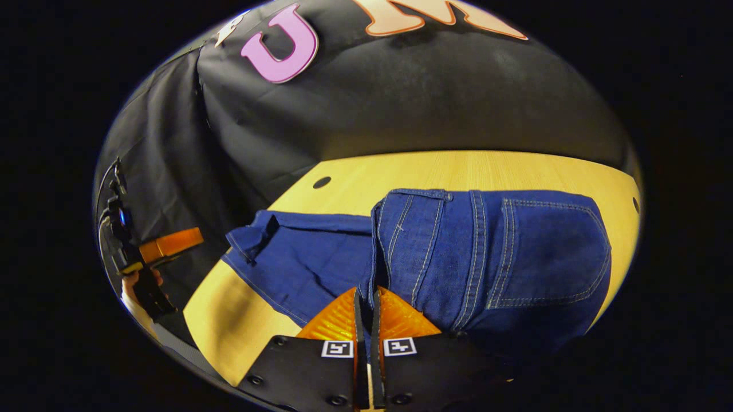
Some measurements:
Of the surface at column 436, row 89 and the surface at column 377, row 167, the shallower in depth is the surface at column 436, row 89.
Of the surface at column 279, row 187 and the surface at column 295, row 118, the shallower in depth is the surface at column 295, row 118.
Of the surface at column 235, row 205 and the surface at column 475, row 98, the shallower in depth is the surface at column 475, row 98.
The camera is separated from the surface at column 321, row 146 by 50.2 centimeters.
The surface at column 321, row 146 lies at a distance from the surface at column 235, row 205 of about 58.3 centimeters.
